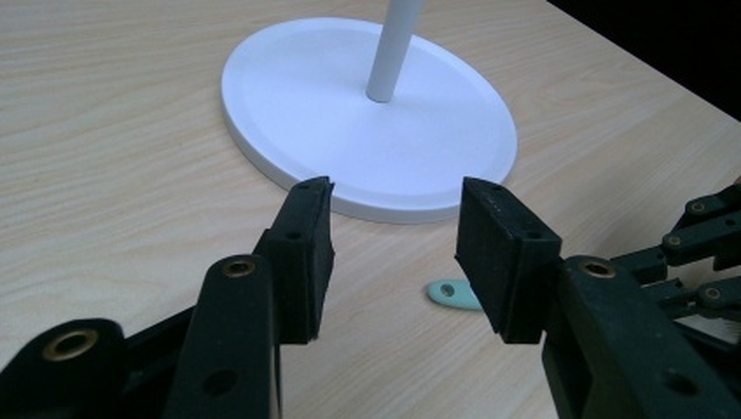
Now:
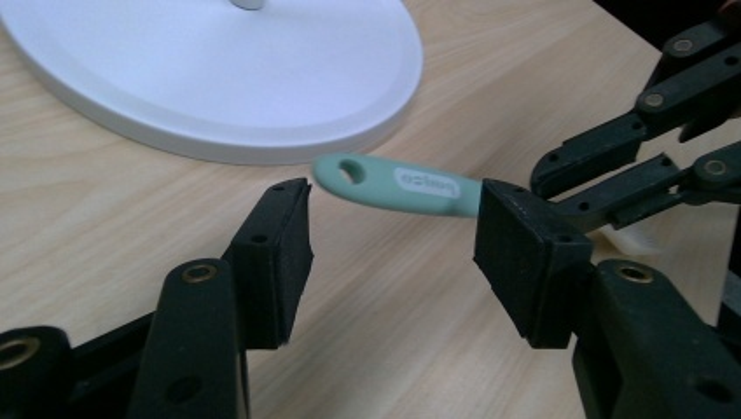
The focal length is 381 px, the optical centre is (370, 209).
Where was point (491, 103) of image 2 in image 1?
[578, 179]
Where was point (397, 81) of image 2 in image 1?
[497, 159]
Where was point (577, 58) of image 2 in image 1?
[661, 138]
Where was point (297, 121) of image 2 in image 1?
[420, 190]
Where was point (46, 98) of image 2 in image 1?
[248, 167]
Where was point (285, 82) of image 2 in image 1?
[410, 159]
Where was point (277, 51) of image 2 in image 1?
[402, 134]
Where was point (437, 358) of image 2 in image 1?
[536, 395]
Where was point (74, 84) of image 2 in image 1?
[271, 159]
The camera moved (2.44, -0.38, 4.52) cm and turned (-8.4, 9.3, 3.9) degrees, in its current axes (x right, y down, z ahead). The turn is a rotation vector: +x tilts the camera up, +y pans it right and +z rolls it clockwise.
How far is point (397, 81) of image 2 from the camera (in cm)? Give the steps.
Match in image 1: (497, 159)
Lens distortion: small
Without the rotation = (497, 159) rotated by (8.4, -9.3, -3.9) degrees = (429, 97)
Shift in x = 429 - 397 = 32 px
Pixels from centre = 429 - 370 = 59 px
Depth = (focal length × move right - pixels from centre × move ahead) / shift = (381 × 2.44 - 59 × 4.52) / 32 = (929.64 - 266.68) / 32 = 662.96 / 32 = 20.7 cm
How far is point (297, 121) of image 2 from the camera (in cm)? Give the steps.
Match in image 1: (420, 190)
Lens distortion: small
Without the rotation = (420, 190) rotated by (8.4, -9.3, -3.9) degrees = (355, 132)
Shift in x = 355 - 297 = 58 px
Pixels from centre = 355 - 370 = -15 px
Depth = (focal length × move right - pixels from centre × move ahead) / shift = (381 × 2.44 - (-15) × 4.52) / 58 = (929.64 - (-67.8)) / 58 = 997.44 / 58 = 17.2 cm
